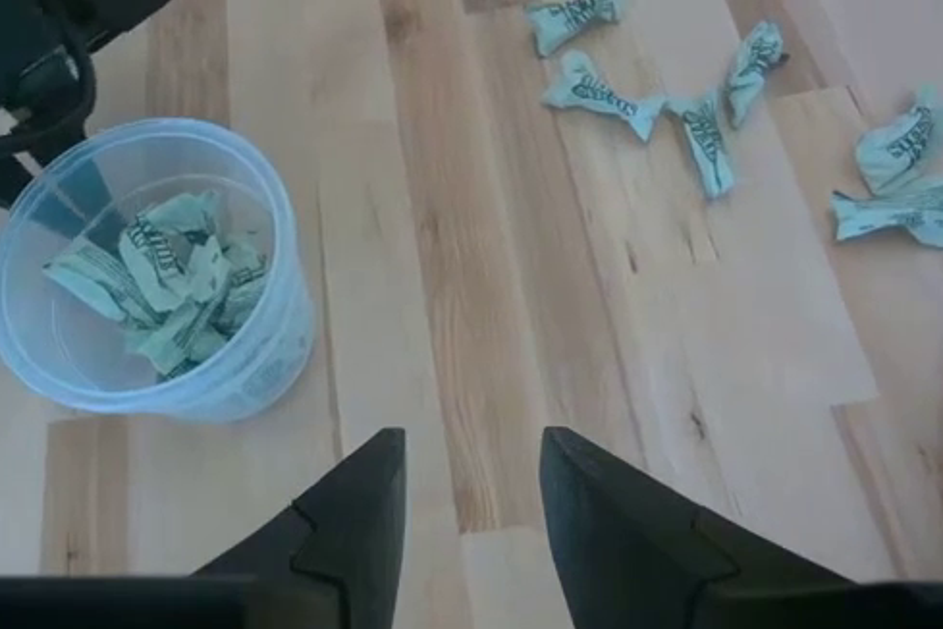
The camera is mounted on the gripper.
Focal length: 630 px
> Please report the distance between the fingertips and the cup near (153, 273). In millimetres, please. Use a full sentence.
The distance from the fingertips to the cup near (153, 273) is 168 mm.
